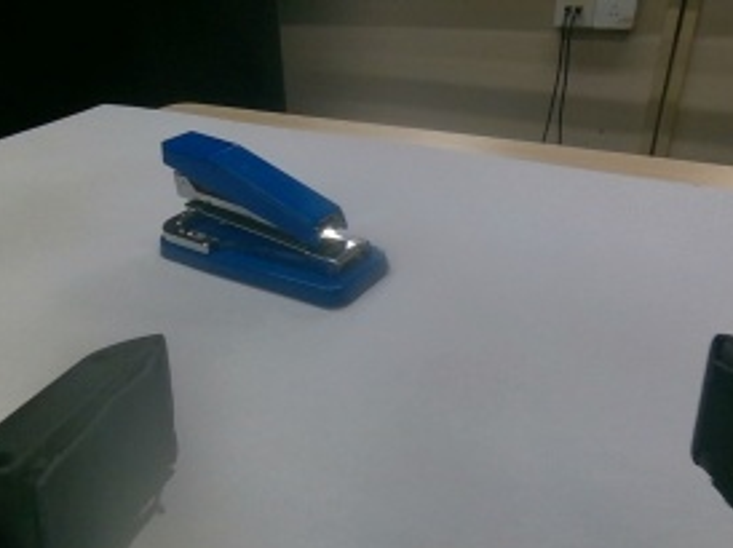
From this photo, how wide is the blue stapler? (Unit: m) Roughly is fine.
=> 0.06 m
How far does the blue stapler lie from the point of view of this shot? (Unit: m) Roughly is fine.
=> 0.30 m
